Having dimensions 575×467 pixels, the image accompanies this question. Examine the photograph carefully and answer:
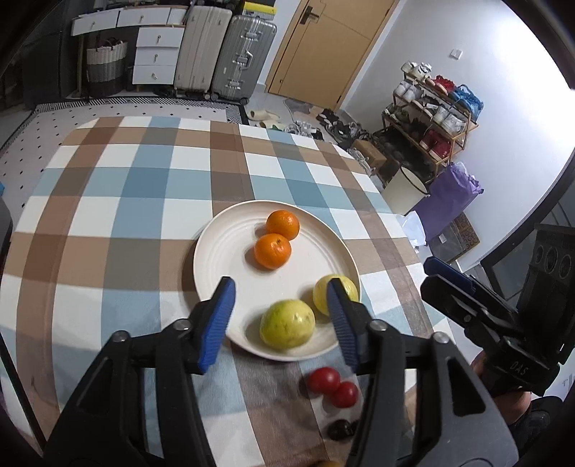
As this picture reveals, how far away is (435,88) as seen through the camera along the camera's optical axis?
3.303ft

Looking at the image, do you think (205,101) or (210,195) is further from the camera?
(205,101)

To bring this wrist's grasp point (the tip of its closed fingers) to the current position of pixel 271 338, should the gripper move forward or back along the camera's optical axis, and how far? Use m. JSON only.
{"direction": "forward", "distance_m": 0.041}

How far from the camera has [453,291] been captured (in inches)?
4.14

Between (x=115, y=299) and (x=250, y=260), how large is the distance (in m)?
0.157

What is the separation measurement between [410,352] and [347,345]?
0.086 ft

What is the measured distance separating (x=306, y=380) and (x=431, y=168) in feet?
5.336

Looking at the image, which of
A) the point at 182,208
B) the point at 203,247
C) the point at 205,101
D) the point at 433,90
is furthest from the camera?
the point at 205,101

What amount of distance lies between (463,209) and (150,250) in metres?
1.525

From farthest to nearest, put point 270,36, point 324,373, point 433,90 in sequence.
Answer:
point 270,36 → point 433,90 → point 324,373

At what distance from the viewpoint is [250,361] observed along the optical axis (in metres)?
0.182

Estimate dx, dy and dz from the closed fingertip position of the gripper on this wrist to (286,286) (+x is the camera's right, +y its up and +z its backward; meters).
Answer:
(0.007, -0.036, -0.116)

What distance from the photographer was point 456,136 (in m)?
0.981

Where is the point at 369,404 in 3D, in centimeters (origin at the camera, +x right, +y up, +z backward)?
(2.4, -4.9, -4.2)

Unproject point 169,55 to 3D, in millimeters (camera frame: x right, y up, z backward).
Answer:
(-798, 1217, -1075)

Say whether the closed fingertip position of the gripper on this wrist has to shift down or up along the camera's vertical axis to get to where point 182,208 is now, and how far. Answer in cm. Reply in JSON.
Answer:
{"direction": "up", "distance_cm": 5.5}

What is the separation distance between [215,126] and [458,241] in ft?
5.002

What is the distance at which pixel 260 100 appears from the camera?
5.839 ft

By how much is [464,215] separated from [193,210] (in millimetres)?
1596

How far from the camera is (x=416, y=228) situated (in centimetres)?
119.3

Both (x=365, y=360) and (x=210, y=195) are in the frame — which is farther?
(x=210, y=195)

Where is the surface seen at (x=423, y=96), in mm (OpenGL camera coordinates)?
(1033, 929, -1150)

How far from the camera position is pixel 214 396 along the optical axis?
14.7cm

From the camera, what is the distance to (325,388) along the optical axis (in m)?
0.163

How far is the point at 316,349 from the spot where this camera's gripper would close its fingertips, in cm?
11.5

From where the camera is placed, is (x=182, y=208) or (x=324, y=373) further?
(x=182, y=208)

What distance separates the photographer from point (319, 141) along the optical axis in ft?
1.793
